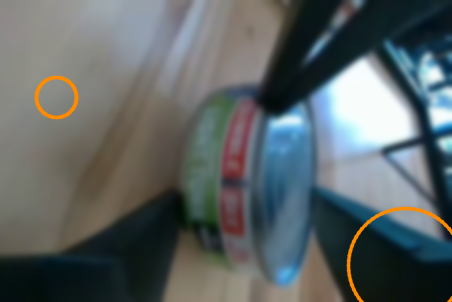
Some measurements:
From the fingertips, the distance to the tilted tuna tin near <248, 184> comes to 2.8 centimeters.
